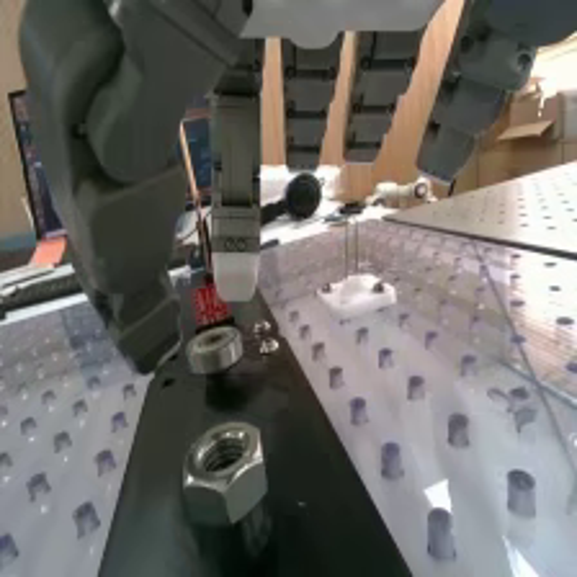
Q: the metal nut near (225,475) broader than 0.8 centimeters
Yes or no?
A: Yes.
